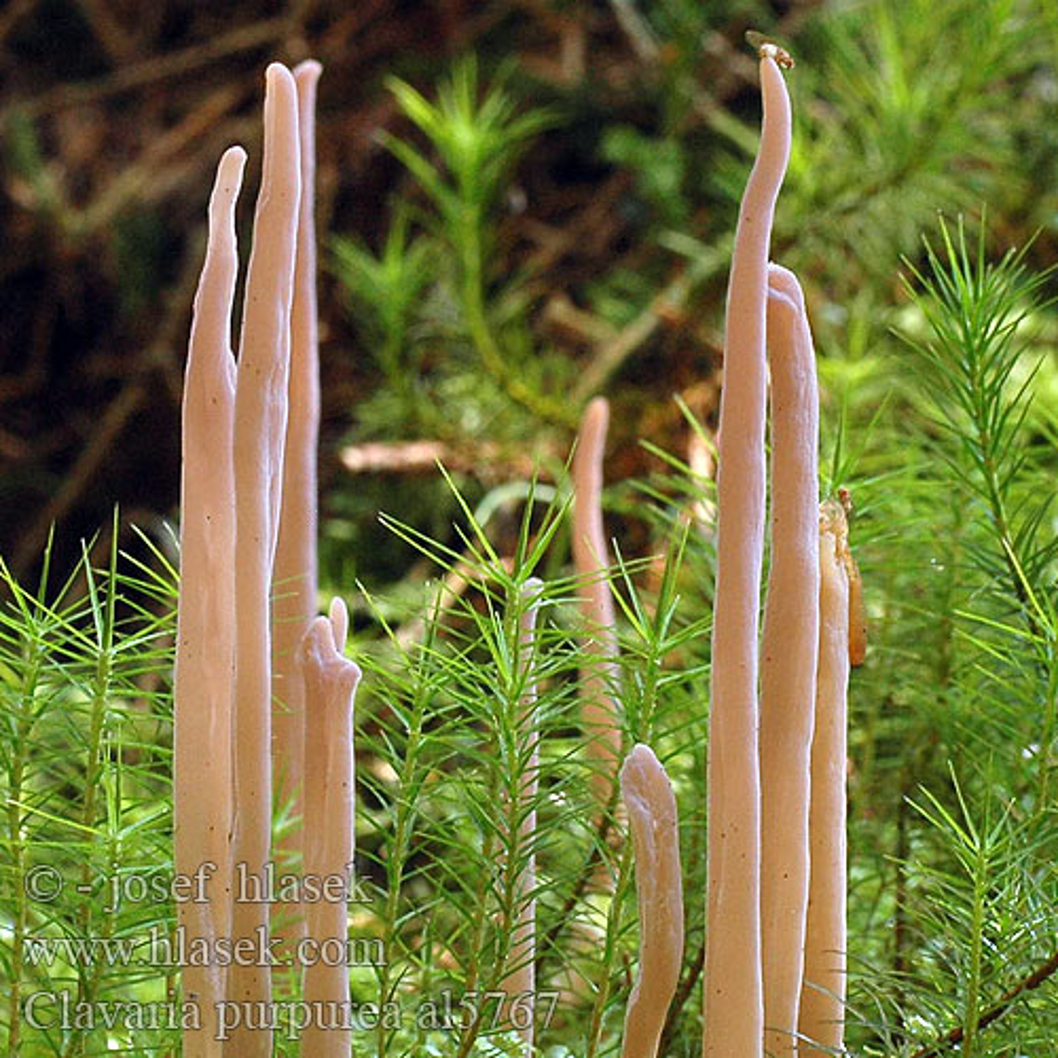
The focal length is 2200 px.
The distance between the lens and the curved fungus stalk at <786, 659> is 18.8 centimeters.
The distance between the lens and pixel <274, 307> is 19.5 centimeters.
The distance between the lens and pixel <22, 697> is 20.6 centimeters.
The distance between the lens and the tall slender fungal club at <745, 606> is 18.1 centimeters.
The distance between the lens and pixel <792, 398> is 18.9 centimeters.
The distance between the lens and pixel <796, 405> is 18.8 centimeters.
